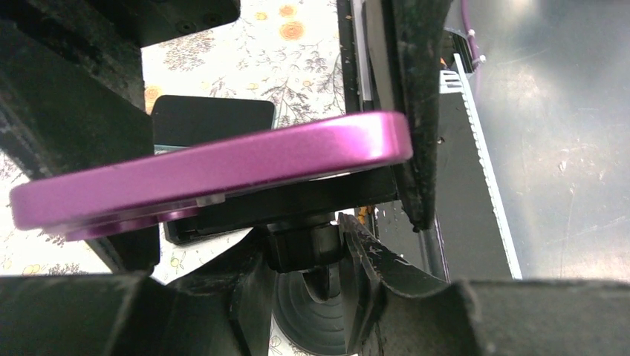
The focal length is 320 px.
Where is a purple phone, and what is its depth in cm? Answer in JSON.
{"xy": [117, 198], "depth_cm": 4.7}
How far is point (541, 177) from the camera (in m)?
0.332
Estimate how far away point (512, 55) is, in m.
0.404
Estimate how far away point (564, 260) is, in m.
0.296
